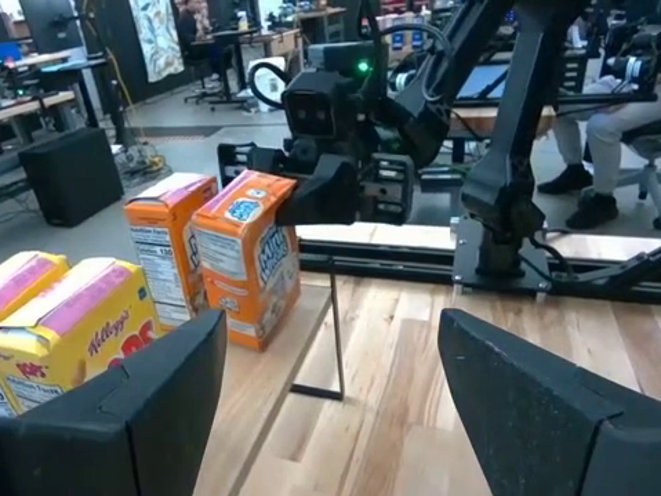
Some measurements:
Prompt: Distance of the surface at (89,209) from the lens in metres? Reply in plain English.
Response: It's roughly 3.28 metres from the lens.

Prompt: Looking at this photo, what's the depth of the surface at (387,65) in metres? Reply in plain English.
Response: Close to 0.43 metres.

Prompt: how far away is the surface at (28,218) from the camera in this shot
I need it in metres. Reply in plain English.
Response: The surface at (28,218) sits about 3.33 metres away.

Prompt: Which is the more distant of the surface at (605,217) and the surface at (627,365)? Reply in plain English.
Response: Farther: the surface at (605,217)

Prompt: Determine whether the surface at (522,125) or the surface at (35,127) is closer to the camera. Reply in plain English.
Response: Going with the surface at (522,125).

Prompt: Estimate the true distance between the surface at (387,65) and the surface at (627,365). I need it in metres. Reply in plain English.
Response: It's about 0.42 metres.

